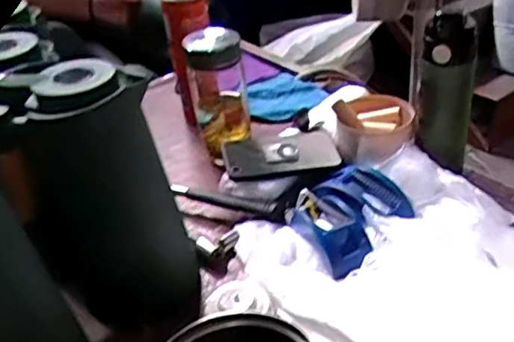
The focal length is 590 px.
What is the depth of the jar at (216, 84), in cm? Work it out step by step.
Endpoints: (199, 29), (220, 158)
Physical size ≈ 19.0 cm
Apparent size = √((220 − 199)² + (158 − 29)²) = 131 px
Distance from the camera = focal length × physical size ÷ apparent size = 590 × 19.0 ÷ 131 = 85.6 cm
